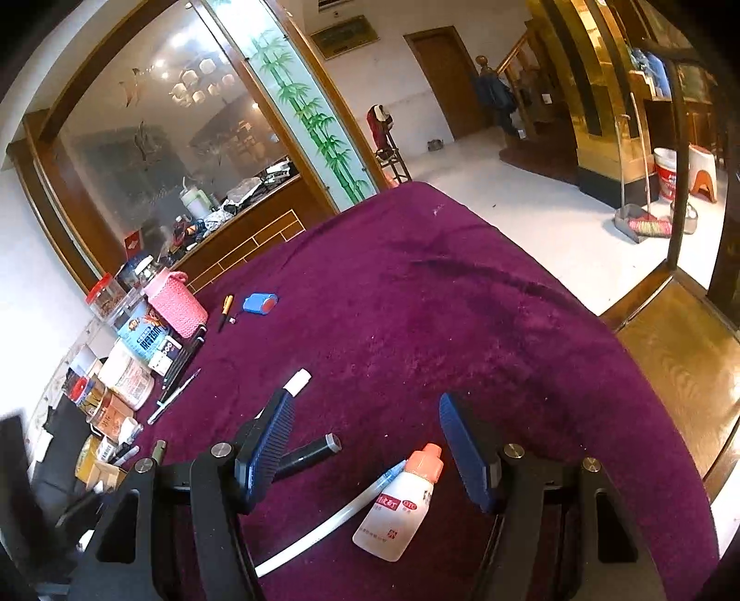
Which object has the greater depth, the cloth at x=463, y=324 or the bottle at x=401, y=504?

The cloth

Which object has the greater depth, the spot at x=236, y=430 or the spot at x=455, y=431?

The spot at x=236, y=430

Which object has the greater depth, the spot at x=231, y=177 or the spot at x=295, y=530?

The spot at x=231, y=177

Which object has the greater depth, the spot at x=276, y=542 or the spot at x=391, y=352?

The spot at x=391, y=352

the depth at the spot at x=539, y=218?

~148.5 cm

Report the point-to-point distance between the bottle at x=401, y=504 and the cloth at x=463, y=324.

~14.8 cm

